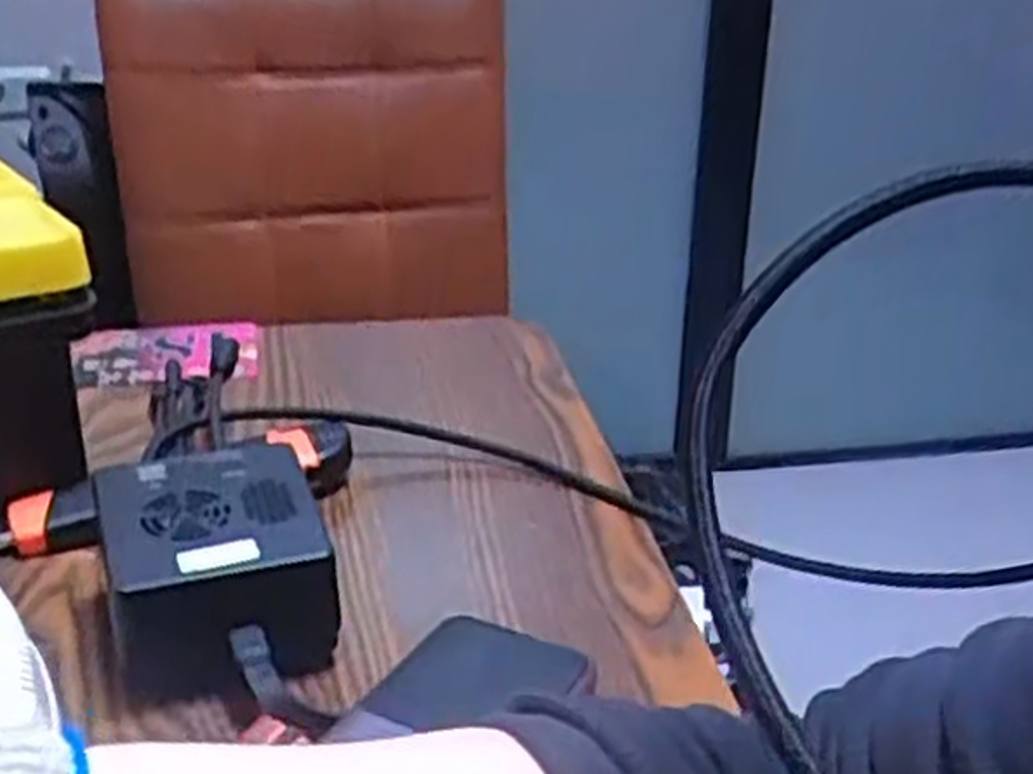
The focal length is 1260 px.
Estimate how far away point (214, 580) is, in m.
0.418
